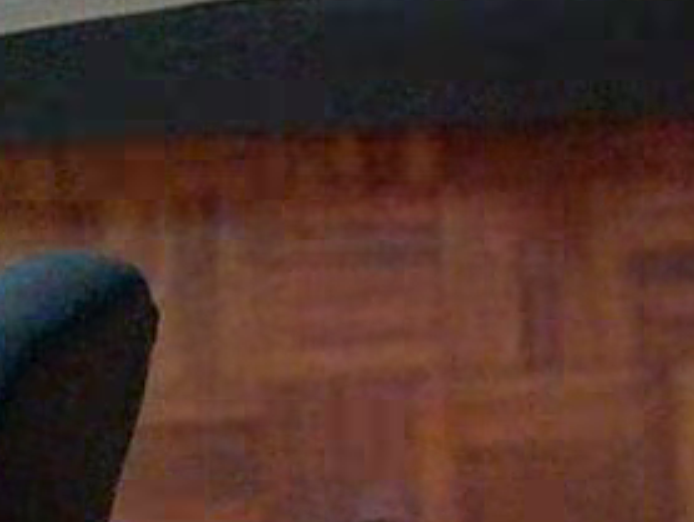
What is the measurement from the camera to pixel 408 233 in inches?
27.27

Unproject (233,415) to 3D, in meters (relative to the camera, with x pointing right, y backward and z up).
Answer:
(-0.076, -0.696, -0.107)

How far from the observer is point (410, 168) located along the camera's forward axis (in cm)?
68.5

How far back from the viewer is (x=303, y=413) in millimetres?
689

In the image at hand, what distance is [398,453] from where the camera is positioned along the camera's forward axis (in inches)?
26.84

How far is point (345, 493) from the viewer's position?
0.683m

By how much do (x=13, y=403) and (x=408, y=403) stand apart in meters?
0.619

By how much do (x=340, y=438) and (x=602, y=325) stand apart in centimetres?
19.5

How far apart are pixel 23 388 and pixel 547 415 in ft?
2.045

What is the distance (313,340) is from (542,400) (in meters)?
0.161

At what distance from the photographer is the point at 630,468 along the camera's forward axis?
664 mm

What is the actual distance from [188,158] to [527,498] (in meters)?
0.326

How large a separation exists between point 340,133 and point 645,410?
0.281 meters

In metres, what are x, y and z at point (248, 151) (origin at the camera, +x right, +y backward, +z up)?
(-0.064, -0.699, 0.072)

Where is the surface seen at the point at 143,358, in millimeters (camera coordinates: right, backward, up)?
(-20, -103, -10)

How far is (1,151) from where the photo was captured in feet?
2.350

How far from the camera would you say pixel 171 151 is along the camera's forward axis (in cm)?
70.9

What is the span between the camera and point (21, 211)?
0.714 meters
